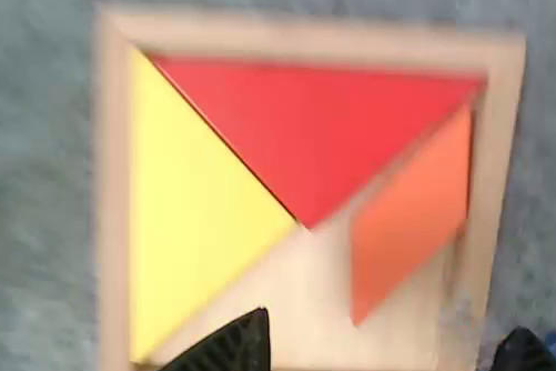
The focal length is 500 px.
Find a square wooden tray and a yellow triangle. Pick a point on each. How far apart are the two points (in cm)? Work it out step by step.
Square wooden tray: at (307, 24), depth ≈ 15.0 cm
Yellow triangle: at (191, 224), depth ≈ 16.2 cm
Difference in the image plane ≈ 7.0 cm
Depth difference = 16.2 − 15.0 = 1.2 cm
Distance = √(difference in the image plane² + depth difference²) = √(7.0² + 1.2²) = 7.1 cm
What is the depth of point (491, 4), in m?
0.15
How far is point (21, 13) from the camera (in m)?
0.15
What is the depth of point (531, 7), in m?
0.15
